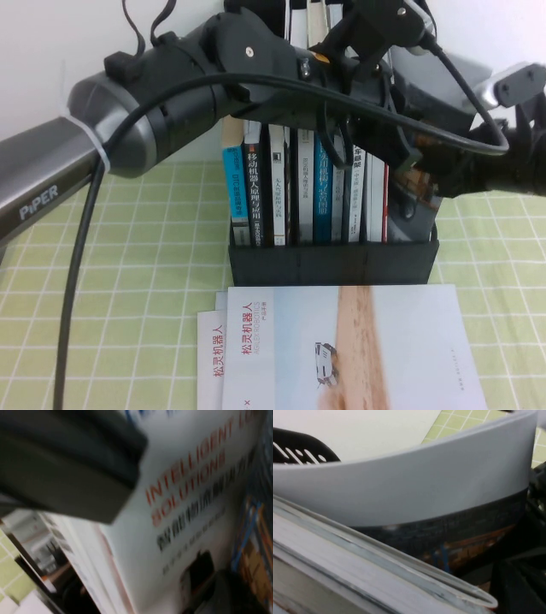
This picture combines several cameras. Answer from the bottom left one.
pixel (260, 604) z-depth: 85 millimeters
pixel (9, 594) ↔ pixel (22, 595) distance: 19 millimeters
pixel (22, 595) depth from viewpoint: 350 millimeters
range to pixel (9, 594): 354 millimeters
